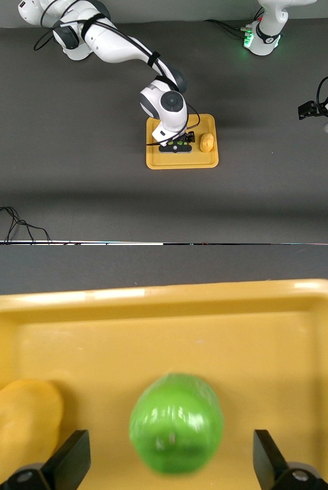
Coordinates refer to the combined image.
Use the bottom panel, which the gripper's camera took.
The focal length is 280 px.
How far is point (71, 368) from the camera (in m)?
0.26
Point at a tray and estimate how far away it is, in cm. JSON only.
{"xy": [168, 319], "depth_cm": 25.8}
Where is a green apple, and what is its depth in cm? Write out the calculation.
Position in the image: (177, 423)
Endpoints: (144, 391), (211, 458)
Size in pixels = √((211 − 144)² + (458 − 391)²) = 95 px
Actual size ≈ 7.0 cm
Depth = focal length × actual size / size in pixels = 280 × 7.0 / 95 = 20.6 cm
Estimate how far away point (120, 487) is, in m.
0.27
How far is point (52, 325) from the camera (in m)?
0.26
